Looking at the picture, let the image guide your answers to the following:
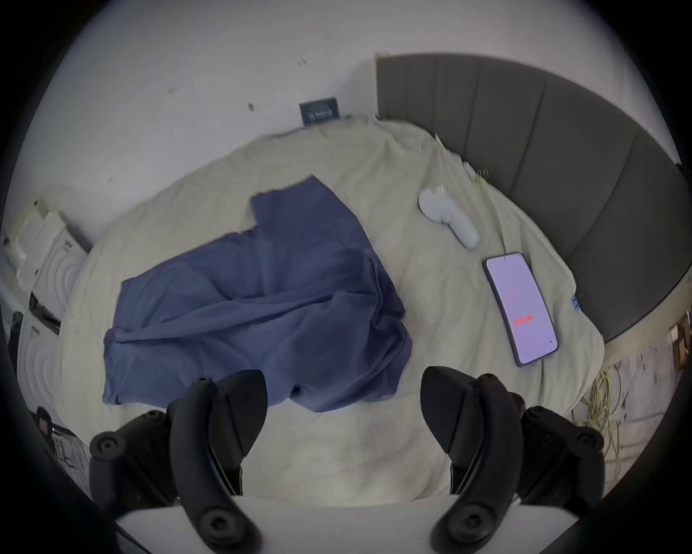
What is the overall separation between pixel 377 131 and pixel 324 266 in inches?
20.53

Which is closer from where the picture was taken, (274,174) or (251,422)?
(251,422)

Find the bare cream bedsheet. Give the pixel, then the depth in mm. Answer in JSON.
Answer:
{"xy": [336, 449], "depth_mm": 171}

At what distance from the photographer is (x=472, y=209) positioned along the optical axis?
0.31 m

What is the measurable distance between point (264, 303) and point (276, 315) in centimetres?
2.6

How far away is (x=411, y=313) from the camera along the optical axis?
24.4cm

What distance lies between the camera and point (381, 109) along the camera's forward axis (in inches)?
26.97

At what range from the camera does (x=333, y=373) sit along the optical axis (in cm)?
17.5

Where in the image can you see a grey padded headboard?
(542, 169)

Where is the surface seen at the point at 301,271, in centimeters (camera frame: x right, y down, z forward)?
(-6.3, -0.8, 28.2)

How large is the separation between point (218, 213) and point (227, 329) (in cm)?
32.3

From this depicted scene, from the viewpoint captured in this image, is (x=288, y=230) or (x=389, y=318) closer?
(x=389, y=318)

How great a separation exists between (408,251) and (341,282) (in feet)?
0.36

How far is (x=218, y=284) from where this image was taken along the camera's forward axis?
0.29m

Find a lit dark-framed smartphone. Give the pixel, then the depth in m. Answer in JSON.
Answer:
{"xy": [519, 307], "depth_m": 0.213}

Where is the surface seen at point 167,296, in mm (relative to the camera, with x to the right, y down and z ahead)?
(-350, 37, 299)

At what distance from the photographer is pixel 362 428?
18.1 centimetres

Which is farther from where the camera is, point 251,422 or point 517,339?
point 517,339

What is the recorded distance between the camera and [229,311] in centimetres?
25.0

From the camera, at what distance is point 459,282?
0.835ft
